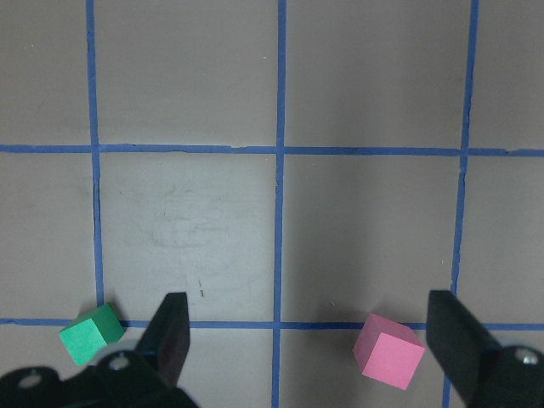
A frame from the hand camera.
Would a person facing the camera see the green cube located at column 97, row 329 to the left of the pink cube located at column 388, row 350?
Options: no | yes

no

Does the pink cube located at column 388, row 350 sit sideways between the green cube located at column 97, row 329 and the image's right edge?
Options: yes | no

yes

